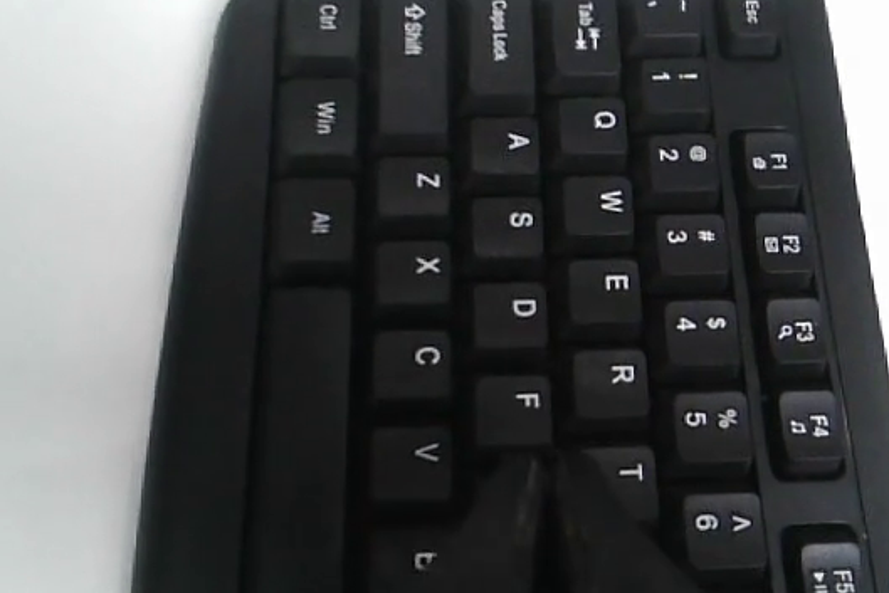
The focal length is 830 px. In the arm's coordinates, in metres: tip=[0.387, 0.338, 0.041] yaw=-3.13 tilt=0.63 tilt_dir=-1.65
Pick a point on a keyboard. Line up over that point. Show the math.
Keyboard: pixel (506, 214)
Where the gripper would land: (530, 558)
Offset right in the image: about -0.005 m
Offset up in the image: about 0.068 m
Image right, in the arm's axes = (cos(yaw), sin(yaw)) = (cos(-3.13), sin(-3.13)) = (-1.000, -0.012)
Image up, in the arm's axes = (-sin(yaw), cos(yaw)) = (0.012, -1.000)
Move = offset right * image right + offset up * image up = -0.005 * (-1.000, -0.012) + 0.068 * (0.012, -1.000) = (0.006, -0.068) m
Goal = tip + move = (0.387, 0.338) + (0.006, -0.068) = (0.393, 0.270) m
Distance to move = sqrt(0.006^2 + (-0.068)^2) = 0.068 m
Lined up to begin with (within 0.02 m)? 0.068 >= 0.02, so no
